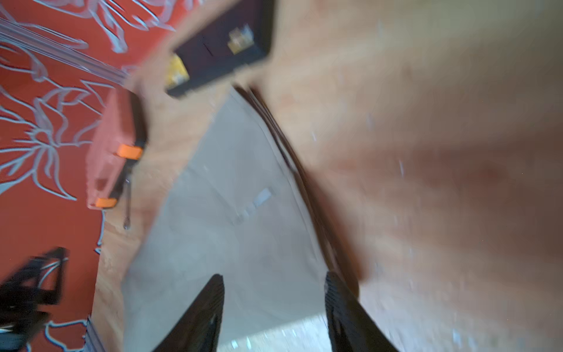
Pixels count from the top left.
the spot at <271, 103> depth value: 24.2 cm
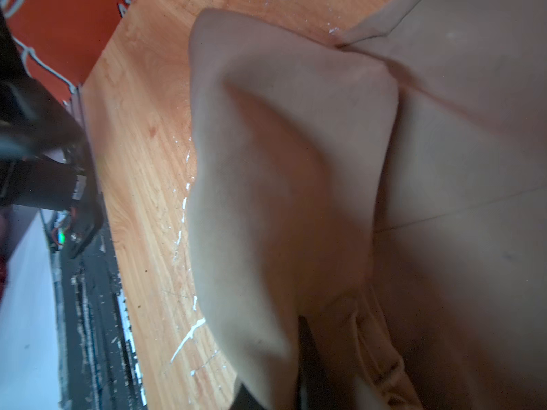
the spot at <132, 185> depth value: 29.0 cm
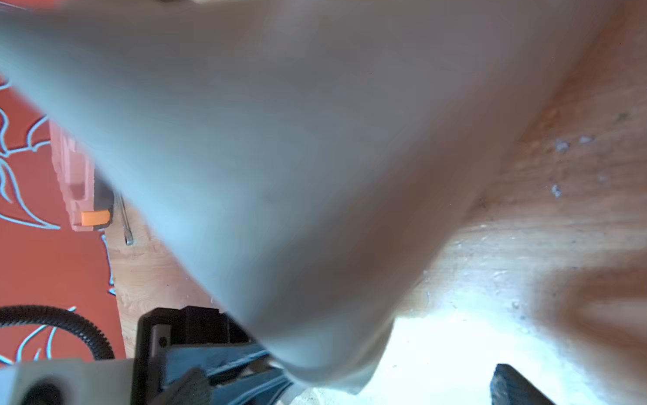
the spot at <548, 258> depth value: 9.8 cm
